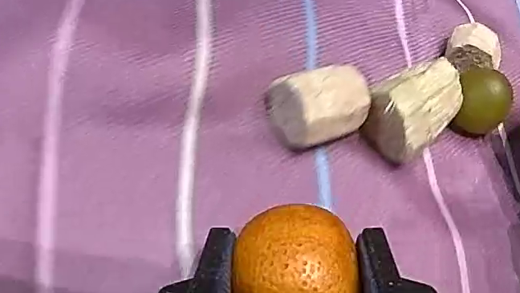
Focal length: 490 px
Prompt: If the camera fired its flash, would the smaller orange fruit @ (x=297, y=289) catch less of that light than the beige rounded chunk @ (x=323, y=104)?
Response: No

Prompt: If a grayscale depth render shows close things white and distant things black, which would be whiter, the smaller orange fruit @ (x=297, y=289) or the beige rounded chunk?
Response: The smaller orange fruit

